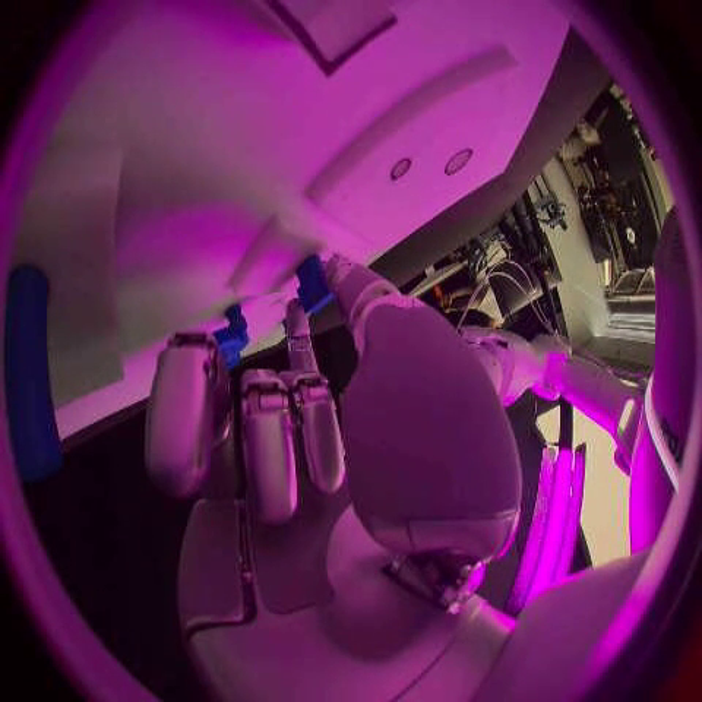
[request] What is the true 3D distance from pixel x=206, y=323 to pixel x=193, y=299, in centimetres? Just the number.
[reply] 3.8
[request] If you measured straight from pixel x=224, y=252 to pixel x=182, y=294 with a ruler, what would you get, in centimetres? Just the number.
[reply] 3.1
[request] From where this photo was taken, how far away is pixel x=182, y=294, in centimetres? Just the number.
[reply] 8.1
